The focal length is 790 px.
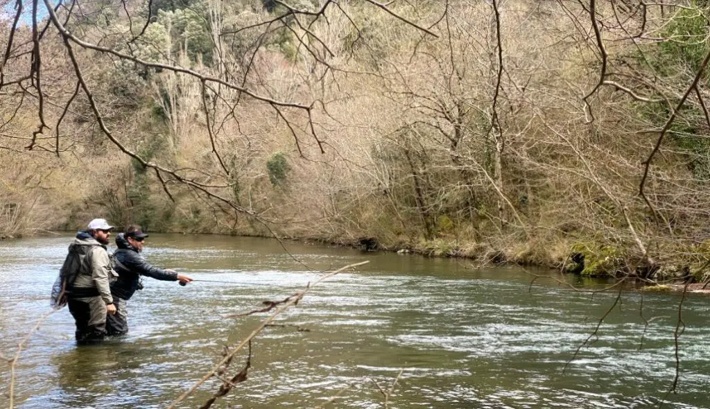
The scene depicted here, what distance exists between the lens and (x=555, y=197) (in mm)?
23812

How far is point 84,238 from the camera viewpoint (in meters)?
9.58

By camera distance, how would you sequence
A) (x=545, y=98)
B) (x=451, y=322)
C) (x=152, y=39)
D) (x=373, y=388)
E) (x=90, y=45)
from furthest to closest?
1. (x=545, y=98)
2. (x=451, y=322)
3. (x=373, y=388)
4. (x=152, y=39)
5. (x=90, y=45)

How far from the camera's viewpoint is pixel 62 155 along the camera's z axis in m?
32.8

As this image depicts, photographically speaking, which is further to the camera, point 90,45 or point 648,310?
point 648,310

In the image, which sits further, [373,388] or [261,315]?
[261,315]

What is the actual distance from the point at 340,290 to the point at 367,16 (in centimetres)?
897

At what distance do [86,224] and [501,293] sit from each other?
4146 centimetres

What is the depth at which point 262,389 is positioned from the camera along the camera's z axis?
8227 mm

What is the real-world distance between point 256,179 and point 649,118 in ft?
85.1

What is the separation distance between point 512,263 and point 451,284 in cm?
556

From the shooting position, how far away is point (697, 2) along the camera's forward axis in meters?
18.4

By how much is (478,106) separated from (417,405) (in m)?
15.9

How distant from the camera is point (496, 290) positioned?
16672 mm

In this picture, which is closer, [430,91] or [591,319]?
[591,319]

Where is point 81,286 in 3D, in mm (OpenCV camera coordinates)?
(-3284, 987, 9531)

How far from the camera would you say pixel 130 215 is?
53.0 meters

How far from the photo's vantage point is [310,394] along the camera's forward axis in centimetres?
803

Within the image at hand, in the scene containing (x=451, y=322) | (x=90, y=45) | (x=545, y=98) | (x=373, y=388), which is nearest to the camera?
(x=90, y=45)

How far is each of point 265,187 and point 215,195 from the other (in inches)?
1542

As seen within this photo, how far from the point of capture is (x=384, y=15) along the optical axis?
24188 millimetres

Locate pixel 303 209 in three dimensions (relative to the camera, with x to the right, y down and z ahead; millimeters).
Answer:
(-2292, 200, 35219)

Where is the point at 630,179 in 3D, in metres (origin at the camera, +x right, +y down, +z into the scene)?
(6.80, -0.61, 19.59)
